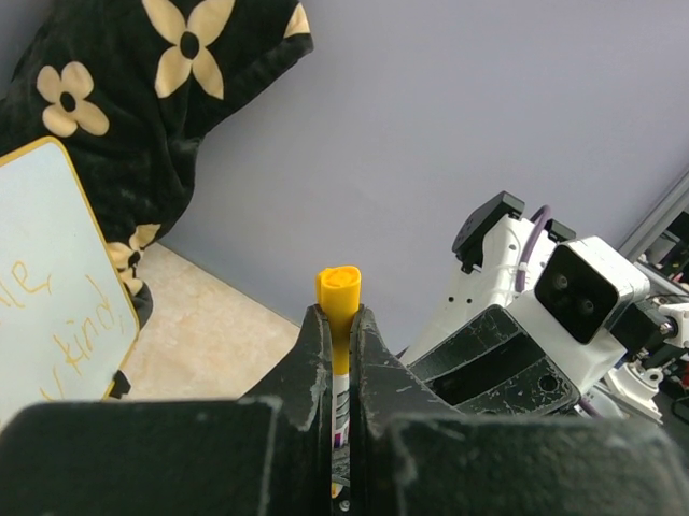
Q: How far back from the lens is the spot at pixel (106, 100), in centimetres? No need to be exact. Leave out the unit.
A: 62
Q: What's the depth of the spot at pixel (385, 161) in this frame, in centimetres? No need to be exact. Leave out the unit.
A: 80
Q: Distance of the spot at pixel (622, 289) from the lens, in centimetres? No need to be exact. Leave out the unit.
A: 21
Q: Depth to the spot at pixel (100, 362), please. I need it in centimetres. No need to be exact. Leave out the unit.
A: 53
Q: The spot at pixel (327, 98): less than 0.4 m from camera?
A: No.
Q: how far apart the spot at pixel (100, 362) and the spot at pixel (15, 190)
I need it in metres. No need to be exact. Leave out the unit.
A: 0.21
